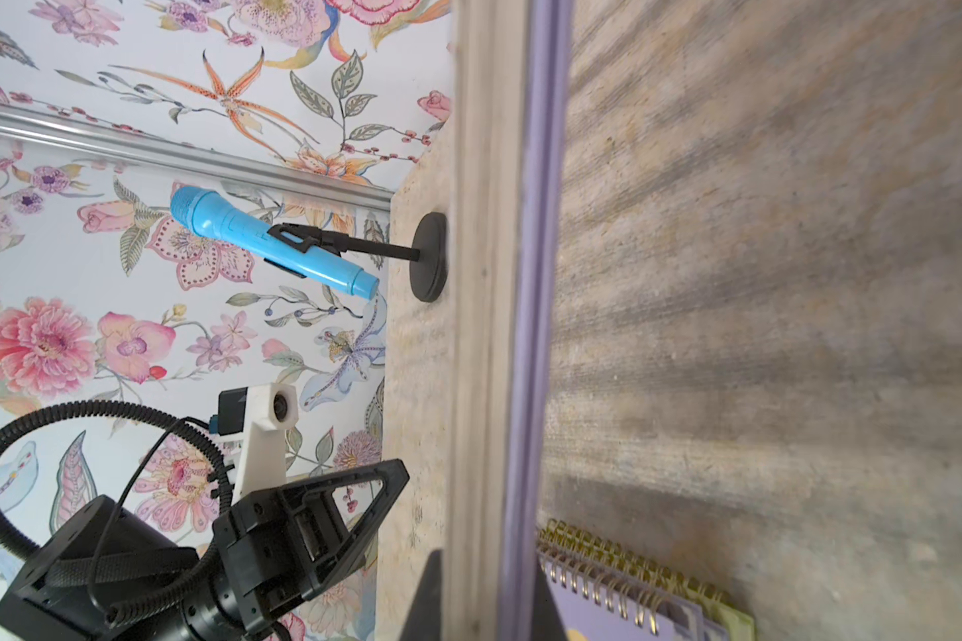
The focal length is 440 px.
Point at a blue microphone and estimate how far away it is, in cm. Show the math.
Location: (205, 213)
Endpoints: (172, 196), (373, 297)
Size in the image = sqrt((373 - 172)**2 + (297 - 196)**2) = 225 px
True size ~ 23.3 cm
Distance from the camera = focal length * true size / size in the image = 440 * 23.3 / 225 = 45.6 cm
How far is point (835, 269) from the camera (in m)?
0.186
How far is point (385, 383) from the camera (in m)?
0.751
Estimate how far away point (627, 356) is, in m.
0.283
